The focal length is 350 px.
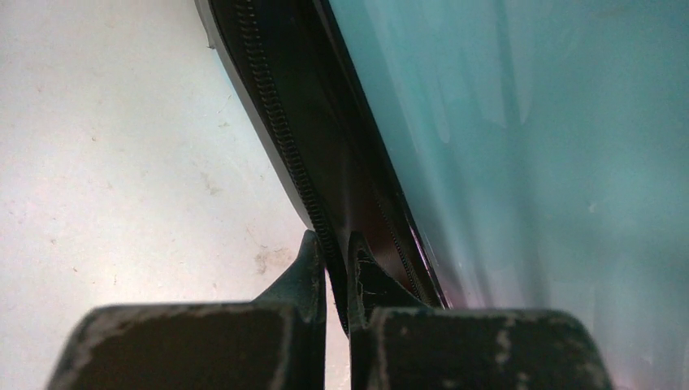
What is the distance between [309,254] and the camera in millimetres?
110

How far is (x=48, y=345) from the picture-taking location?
19.0 cm

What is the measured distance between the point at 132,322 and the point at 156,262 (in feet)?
0.643

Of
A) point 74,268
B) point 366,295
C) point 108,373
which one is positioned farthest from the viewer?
point 74,268

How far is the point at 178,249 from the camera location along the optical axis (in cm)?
20.8

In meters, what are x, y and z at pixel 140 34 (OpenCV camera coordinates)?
(-0.102, -0.080, 0.171)

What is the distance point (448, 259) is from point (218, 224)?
15.7cm

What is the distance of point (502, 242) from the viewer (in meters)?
0.240

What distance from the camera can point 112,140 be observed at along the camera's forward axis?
0.177m

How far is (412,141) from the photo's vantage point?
0.718 feet

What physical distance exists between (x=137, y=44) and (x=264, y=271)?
0.151 metres

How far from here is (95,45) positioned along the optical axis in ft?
0.539

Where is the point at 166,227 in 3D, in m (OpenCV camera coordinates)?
(-0.105, 0.019, 0.201)

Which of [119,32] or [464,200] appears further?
[464,200]

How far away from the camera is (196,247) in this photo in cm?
21.2

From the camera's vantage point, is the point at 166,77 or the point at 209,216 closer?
the point at 166,77

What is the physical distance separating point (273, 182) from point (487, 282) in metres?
0.169
